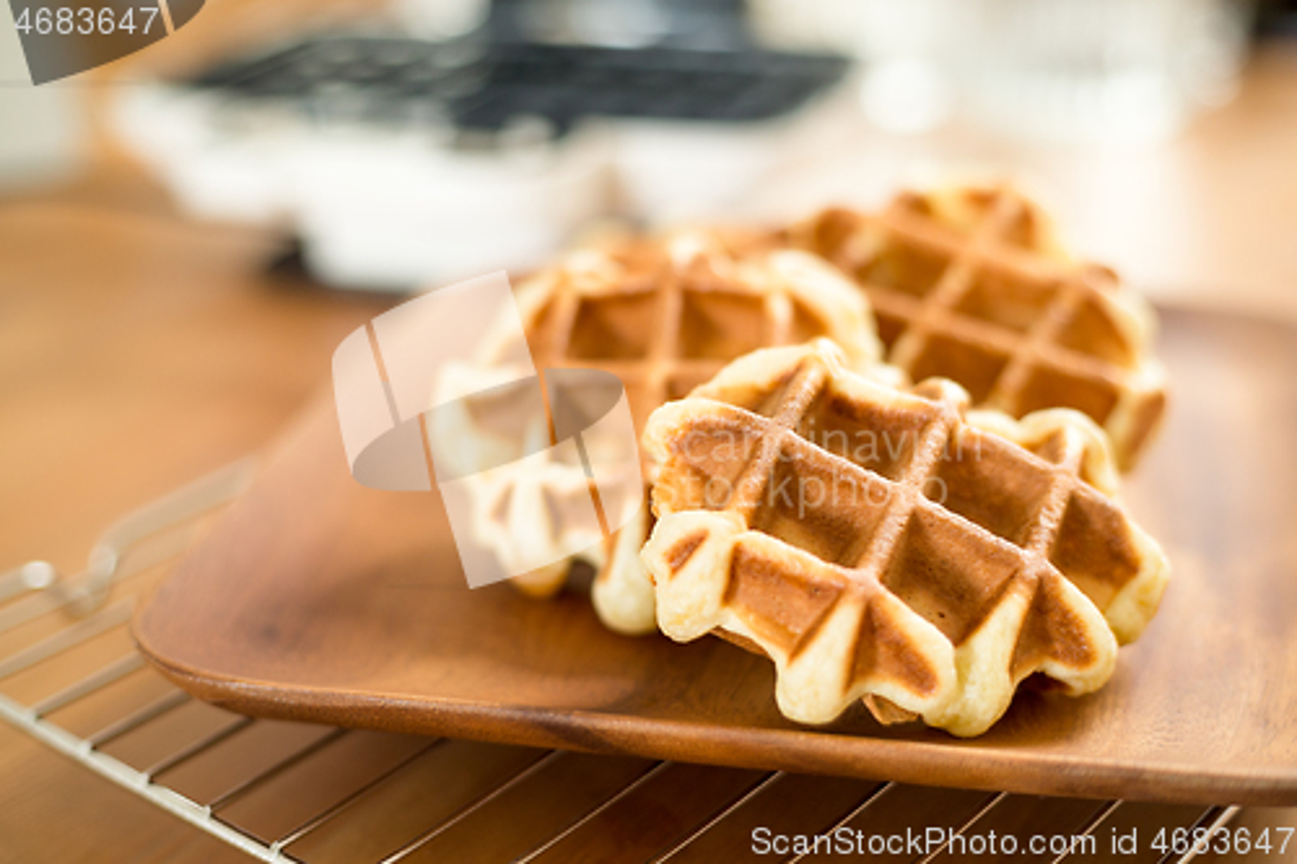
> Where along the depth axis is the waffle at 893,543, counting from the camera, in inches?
11.6 inches
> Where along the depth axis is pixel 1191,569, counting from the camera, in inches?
13.7 inches
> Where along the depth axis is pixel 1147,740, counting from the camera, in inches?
11.2 inches
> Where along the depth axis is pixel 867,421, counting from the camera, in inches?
12.6 inches
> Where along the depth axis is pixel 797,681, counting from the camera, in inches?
10.9 inches
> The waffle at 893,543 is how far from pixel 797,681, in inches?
1.4 inches
